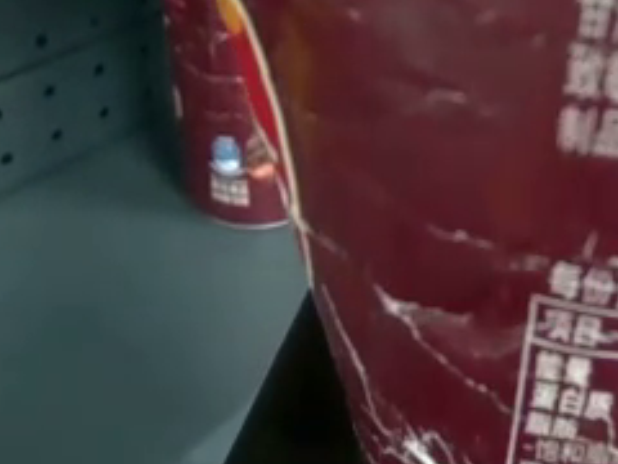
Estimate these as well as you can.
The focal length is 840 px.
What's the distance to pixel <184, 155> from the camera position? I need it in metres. 0.370
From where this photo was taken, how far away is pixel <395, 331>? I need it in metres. 0.056
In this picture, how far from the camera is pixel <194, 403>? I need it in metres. 0.325
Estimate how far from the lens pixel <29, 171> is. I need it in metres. 0.394
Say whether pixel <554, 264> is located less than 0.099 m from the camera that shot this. Yes
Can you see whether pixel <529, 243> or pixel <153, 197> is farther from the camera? pixel <153, 197>
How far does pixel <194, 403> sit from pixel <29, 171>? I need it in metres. 0.137
